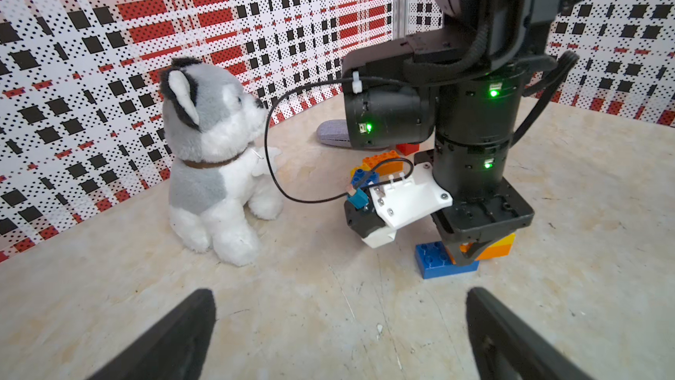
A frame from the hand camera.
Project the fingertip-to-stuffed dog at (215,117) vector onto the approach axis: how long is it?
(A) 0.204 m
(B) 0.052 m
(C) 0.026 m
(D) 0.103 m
(A) 0.204 m
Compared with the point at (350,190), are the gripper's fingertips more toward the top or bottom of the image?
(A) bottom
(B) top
(A) bottom
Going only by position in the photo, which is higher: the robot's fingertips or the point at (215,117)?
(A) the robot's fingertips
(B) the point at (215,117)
(B) the point at (215,117)
